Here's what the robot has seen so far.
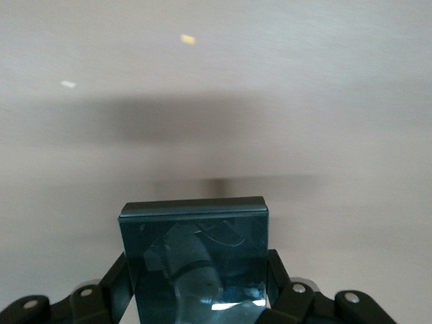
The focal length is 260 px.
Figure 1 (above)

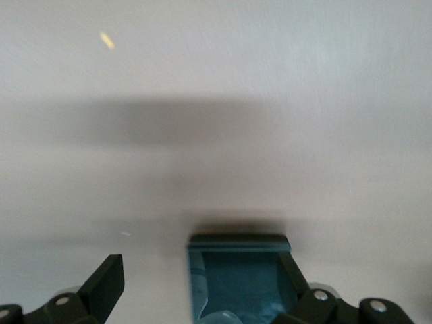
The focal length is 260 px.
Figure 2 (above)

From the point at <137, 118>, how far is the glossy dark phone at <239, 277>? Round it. roughly 13 cm
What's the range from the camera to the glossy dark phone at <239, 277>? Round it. roughly 18 cm
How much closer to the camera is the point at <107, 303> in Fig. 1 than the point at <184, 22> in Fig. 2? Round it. 4 cm
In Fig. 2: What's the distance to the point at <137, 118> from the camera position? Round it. roughly 17 cm
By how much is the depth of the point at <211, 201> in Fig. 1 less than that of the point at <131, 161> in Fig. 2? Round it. 4 cm
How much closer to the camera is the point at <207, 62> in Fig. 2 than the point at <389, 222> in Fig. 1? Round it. 3 cm
